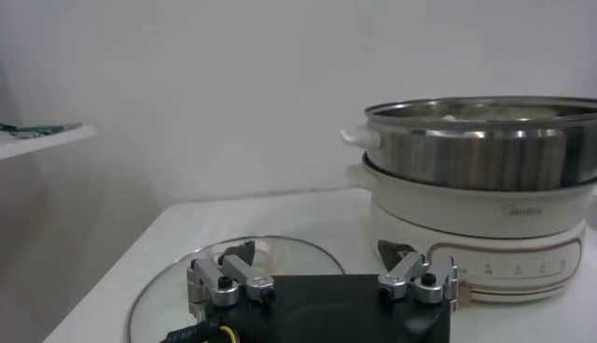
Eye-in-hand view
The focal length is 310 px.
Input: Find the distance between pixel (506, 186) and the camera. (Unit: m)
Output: 0.304 meters.
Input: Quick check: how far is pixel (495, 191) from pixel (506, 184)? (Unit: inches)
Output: Roughly 0.5 inches.
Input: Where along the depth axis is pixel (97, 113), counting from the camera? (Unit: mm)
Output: I'd say 692 millimeters.
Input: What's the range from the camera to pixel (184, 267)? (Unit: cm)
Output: It's about 48.0 centimeters away.
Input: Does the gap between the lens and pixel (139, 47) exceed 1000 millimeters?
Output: no
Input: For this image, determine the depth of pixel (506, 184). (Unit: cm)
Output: The camera is 30.4 centimeters from pixel (506, 184).
